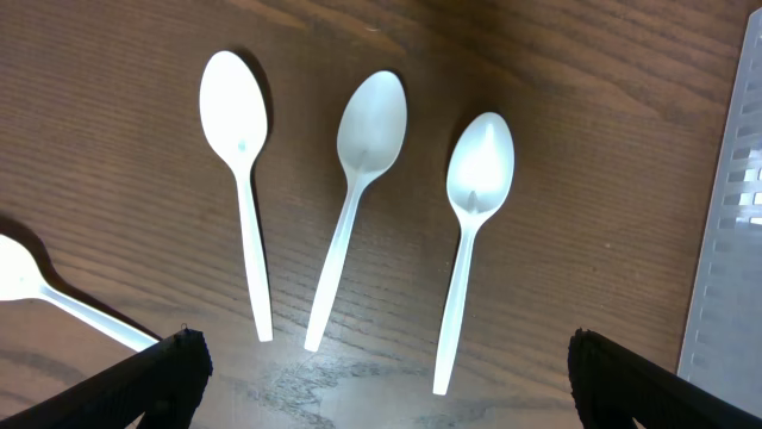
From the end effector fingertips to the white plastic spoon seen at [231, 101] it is 18.2 cm.
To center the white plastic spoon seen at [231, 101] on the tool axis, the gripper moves 8.7 cm left and 3.3 cm up.
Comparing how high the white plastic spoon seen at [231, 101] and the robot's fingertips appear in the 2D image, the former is higher.
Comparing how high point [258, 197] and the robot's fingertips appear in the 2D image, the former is higher.
